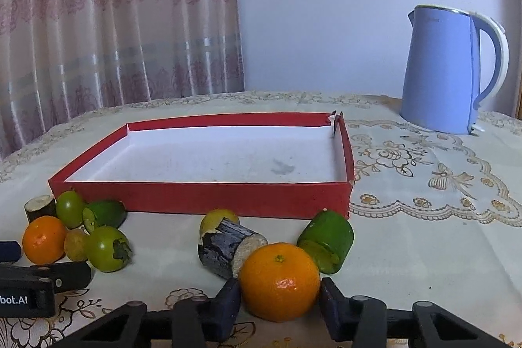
Which direction should the cut green fruit at (327, 240) be pushed, away from the camera or toward the camera, so it ends up the same distance from the lens as the blue kettle at (450, 72)?
away from the camera
In the image, which direction should the cut green fruit at (327, 240) be nudged to increase its distance from the blue kettle at (450, 72), left or right?
left
Which way does the blue kettle at (450, 72) travel if it's shoved inward, toward the photo's middle, left or right?
left
If you cropped rows off the bottom of the photo one at a time, which of the blue kettle at (450, 72) or the cut green fruit at (327, 240) would disappear first?
the cut green fruit
By the rule that equal-sized things look smaller with distance, which of two equal-sized objects at these positions would seem largest, the cut green fruit at (327, 240) or the blue kettle at (450, 72)?
the cut green fruit
